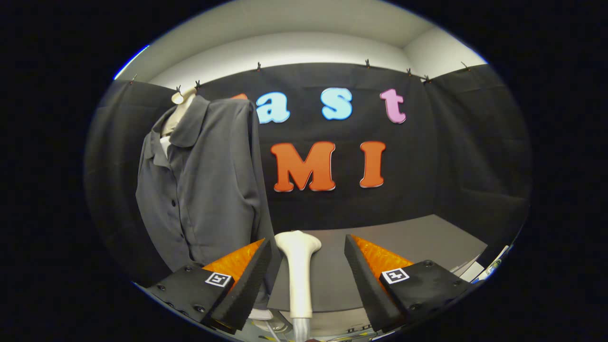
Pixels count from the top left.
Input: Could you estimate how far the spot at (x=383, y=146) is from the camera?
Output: 935 mm
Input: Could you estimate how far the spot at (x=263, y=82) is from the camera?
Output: 929 mm
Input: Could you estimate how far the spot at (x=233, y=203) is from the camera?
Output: 245 mm
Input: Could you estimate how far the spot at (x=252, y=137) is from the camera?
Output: 273 mm
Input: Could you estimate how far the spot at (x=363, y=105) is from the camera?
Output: 905 mm
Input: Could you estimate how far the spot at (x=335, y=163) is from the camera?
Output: 965 mm
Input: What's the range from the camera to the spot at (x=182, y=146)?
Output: 237 mm
